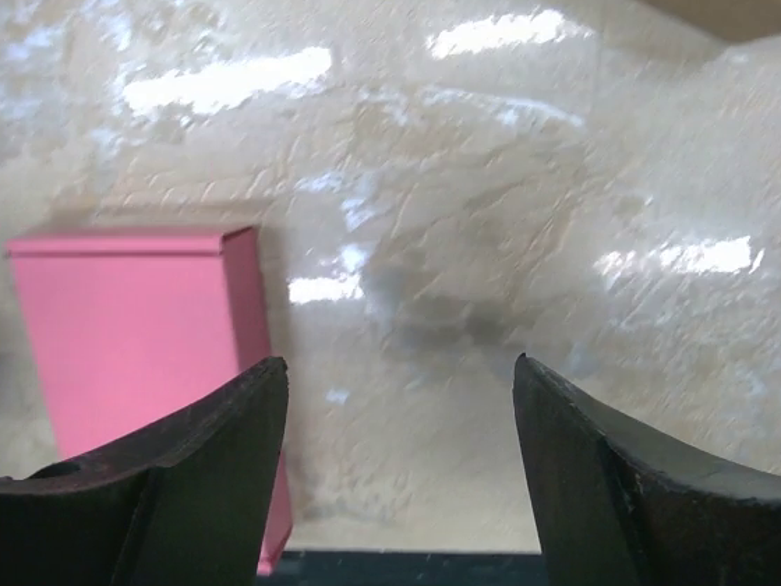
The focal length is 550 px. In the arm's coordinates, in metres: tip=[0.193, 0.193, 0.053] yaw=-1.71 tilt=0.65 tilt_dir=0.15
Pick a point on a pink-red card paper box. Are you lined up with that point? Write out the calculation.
Pink-red card paper box: pixel (145, 316)
Where the gripper would land if it went straight down: (426, 322)
Error right in the picture: about -0.090 m
Error up in the picture: about 0.006 m
Picture right, in the arm's axes = (cos(yaw), sin(yaw)) = (cos(-1.71), sin(-1.71)) = (-0.139, -0.990)
Picture up, in the arm's axes = (-sin(yaw), cos(yaw)) = (0.990, -0.139)
Move = error right * picture right + error up * picture up = -0.090 * (-0.139, -0.990) + 0.006 * (0.990, -0.139) = (0.018, 0.088) m
Goal = tip + move = (0.193, 0.193) + (0.018, 0.088) = (0.211, 0.281) m
Distance to move = sqrt(0.018^2 + 0.088^2) = 0.090 m
Lined up (within 0.02 m)? 0.090 >= 0.02, so no
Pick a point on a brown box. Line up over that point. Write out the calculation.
Brown box: pixel (741, 0)
Where the gripper would land if it went straight down: (426, 322)
Error right in the picture: about 0.073 m
Error up in the picture: about 0.088 m
Picture right, in the arm's axes = (cos(yaw), sin(yaw)) = (cos(-1.71), sin(-1.71)) = (-0.139, -0.990)
Picture up, in the arm's axes = (-sin(yaw), cos(yaw)) = (0.990, -0.139)
Move = error right * picture right + error up * picture up = 0.073 * (-0.139, -0.990) + 0.088 * (0.990, -0.139) = (0.077, -0.085) m
Goal = tip + move = (0.193, 0.193) + (0.077, -0.085) = (0.270, 0.108) m
Distance to move = sqrt(0.077^2 + (-0.085)^2) = 0.115 m
Lined up before moving (within 0.02 m)? 0.115 >= 0.02, so no
